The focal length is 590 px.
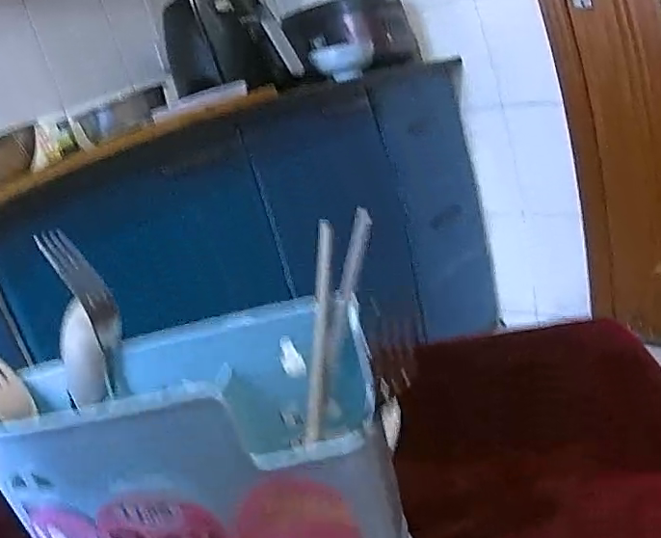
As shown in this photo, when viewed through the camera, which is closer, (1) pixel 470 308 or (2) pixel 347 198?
(2) pixel 347 198

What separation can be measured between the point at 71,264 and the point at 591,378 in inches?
13.64

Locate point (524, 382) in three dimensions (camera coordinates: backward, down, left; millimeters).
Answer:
(-412, 76, -143)

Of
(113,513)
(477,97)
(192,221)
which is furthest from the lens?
(477,97)

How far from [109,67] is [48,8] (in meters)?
0.22

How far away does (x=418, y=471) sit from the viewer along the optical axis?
345 millimetres

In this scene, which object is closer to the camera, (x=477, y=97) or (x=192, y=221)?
(x=192, y=221)

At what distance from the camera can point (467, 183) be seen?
5.129 ft

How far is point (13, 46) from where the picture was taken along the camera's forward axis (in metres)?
1.14

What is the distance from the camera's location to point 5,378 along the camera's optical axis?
276 mm

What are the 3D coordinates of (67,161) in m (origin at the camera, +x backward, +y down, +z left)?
(-0.722, -0.157, 0.335)

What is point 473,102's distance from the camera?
1523 mm

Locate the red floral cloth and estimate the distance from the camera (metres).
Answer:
[595,533], 0.260 metres

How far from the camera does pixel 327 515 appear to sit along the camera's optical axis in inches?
8.74

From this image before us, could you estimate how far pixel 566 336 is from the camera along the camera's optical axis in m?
0.46

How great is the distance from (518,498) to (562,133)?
4.269 feet

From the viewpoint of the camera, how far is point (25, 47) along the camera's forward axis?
116.0 centimetres

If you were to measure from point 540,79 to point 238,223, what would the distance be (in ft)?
2.95
